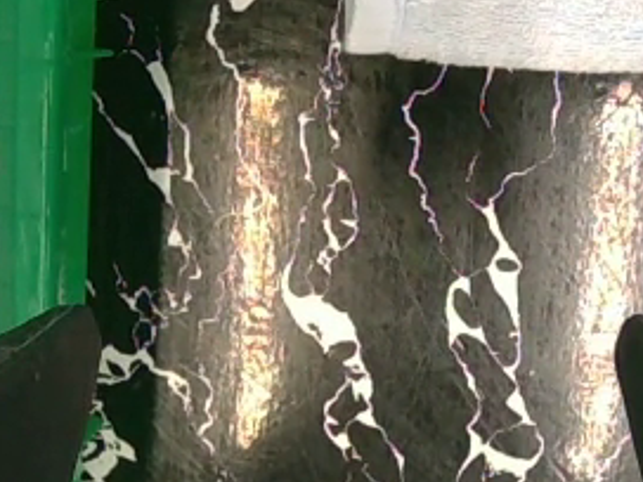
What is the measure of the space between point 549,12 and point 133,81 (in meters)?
0.13

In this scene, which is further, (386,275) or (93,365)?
(386,275)

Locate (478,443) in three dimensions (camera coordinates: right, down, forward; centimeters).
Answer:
(5.4, 6.8, 31.2)

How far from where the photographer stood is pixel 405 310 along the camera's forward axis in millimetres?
305

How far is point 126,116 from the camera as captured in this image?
0.30 m

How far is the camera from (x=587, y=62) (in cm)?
27.6

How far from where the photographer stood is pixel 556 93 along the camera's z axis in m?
0.28

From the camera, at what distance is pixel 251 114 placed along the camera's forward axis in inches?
11.75

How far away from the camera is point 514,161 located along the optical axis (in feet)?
0.95

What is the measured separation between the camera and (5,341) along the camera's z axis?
12.9cm

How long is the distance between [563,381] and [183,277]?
5.19 inches

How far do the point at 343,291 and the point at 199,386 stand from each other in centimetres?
6.2

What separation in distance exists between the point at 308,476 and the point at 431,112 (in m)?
0.13

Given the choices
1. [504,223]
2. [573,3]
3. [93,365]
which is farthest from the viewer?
[504,223]

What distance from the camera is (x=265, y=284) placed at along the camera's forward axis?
31.1 cm

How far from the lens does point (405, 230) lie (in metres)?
0.30

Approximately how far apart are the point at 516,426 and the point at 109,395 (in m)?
0.14

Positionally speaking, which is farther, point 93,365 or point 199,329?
point 199,329

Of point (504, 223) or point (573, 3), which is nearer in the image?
point (573, 3)

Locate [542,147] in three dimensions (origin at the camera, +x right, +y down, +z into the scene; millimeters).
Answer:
(70, -30, 287)

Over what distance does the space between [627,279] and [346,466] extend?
4.52 inches

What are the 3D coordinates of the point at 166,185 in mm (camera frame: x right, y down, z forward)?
(-51, -19, 308)

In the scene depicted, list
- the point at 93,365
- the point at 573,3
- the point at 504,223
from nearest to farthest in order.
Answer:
the point at 93,365 < the point at 573,3 < the point at 504,223
